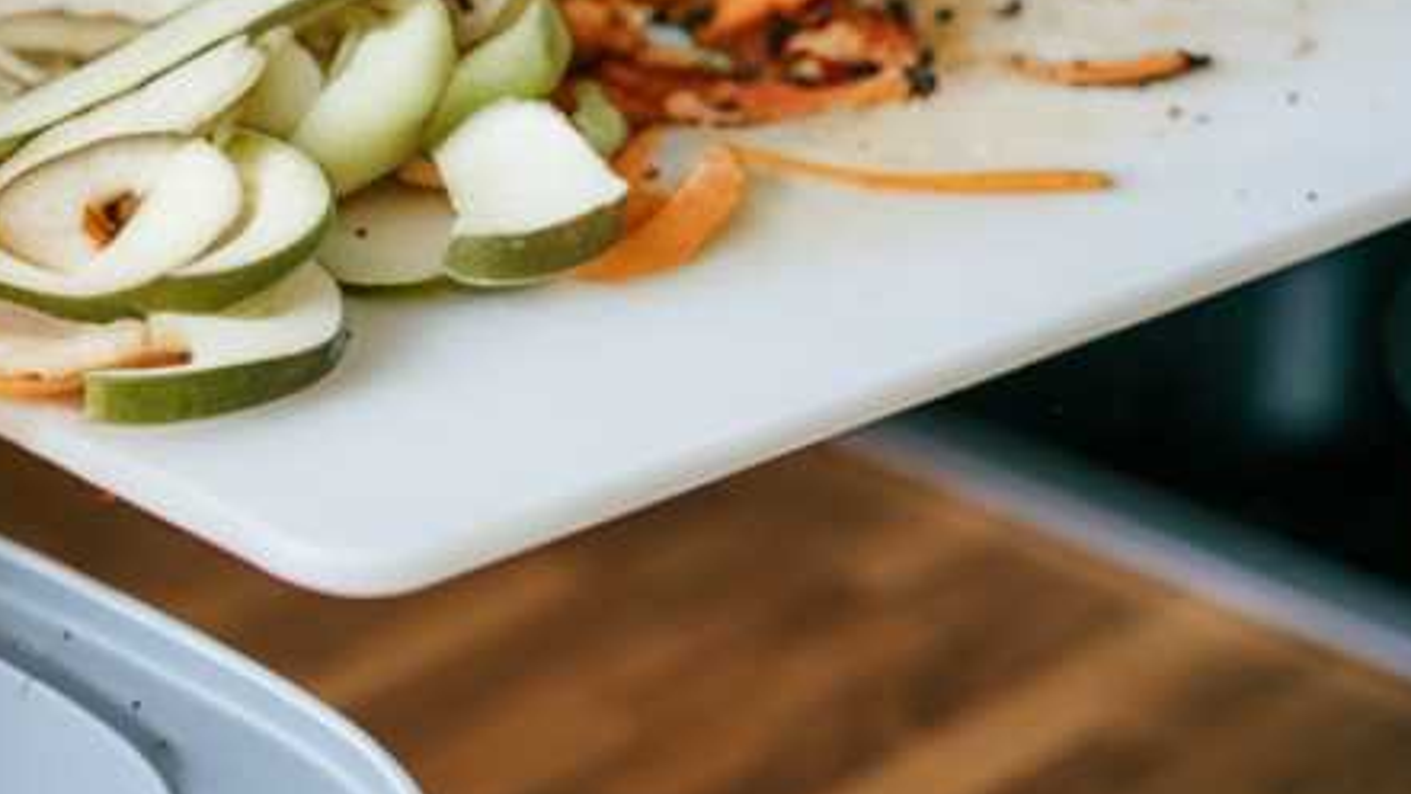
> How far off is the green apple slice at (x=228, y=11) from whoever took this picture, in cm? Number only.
106.9
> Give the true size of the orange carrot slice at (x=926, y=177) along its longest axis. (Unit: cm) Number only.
5.7
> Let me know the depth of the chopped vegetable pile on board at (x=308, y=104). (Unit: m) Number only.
1.080
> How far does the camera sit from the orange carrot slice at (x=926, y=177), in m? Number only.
1.079
